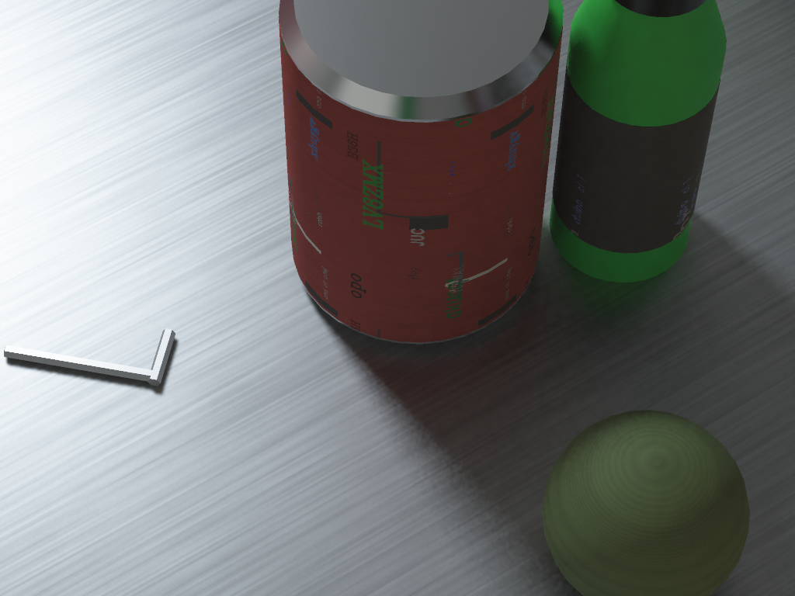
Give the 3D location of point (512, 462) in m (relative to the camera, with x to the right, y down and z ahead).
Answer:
(0.032, 0.046, 0.603)

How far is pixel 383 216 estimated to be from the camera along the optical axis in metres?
0.572

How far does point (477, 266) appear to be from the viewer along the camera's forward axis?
1.953ft

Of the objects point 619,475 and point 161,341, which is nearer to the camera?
point 619,475

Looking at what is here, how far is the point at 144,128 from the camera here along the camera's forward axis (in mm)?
670

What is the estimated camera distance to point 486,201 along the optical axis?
0.572 meters

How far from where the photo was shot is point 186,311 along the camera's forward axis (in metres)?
0.631

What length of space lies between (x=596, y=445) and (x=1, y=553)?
0.166 meters

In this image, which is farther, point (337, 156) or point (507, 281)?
point (507, 281)

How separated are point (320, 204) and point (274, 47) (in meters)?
0.120

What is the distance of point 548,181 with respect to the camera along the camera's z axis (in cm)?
66.0

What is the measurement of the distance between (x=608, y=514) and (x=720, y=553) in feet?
0.102

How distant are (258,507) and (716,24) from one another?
18.1cm

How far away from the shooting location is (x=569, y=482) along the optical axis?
0.549 meters

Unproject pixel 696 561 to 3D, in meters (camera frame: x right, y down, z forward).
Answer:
(0.075, 0.066, 0.540)

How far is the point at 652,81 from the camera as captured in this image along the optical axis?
56.5 centimetres

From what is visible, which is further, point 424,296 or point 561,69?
point 561,69
